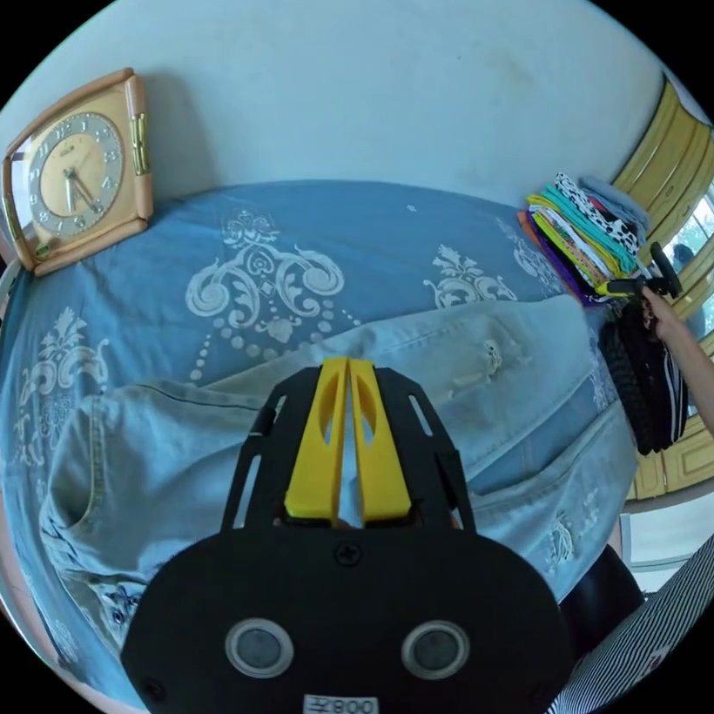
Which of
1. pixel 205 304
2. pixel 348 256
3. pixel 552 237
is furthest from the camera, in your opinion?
pixel 552 237

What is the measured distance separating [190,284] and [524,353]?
69.0 cm

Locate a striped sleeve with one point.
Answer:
(710, 554)

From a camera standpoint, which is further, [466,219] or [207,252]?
[466,219]

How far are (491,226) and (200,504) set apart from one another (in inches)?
40.85

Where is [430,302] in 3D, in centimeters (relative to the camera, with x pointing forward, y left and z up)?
(47.0, -14.6, 10.9)

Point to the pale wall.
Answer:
(345, 75)

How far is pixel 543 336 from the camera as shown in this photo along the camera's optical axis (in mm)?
525

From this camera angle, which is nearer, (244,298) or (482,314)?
(244,298)

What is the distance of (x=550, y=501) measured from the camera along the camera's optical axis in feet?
1.023

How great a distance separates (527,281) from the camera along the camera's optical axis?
62.3 centimetres

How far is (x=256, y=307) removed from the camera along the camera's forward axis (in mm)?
379

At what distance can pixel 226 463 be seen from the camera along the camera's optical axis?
240 millimetres

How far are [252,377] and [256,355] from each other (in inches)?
1.58

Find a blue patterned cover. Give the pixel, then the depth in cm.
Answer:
(293, 240), 46.3 cm

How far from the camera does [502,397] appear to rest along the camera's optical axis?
1.302ft

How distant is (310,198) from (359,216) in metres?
0.137

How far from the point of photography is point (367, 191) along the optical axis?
61.8cm

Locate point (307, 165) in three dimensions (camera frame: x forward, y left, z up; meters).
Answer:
(0.560, 0.132, 0.539)

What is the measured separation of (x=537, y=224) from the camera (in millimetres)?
711
